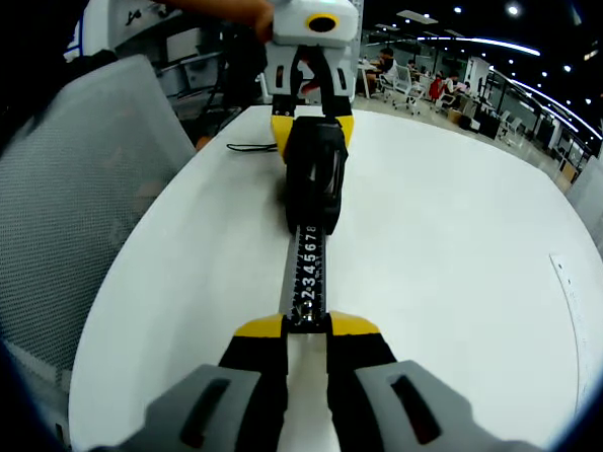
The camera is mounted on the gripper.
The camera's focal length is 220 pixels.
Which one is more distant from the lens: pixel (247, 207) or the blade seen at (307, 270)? Pixel (247, 207) is deeper.
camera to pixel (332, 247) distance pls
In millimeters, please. About 177 mm.
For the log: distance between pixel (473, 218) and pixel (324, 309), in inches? It comes to 9 in.
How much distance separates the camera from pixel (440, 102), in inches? About 125 in from the camera.
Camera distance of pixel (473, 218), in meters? Maybe 0.21 m.
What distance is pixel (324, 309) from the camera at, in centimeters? Close to 13 cm.
